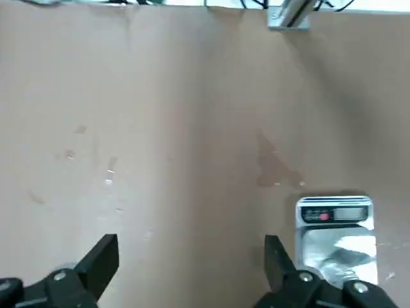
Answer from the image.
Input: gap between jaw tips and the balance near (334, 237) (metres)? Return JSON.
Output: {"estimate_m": 0.403}
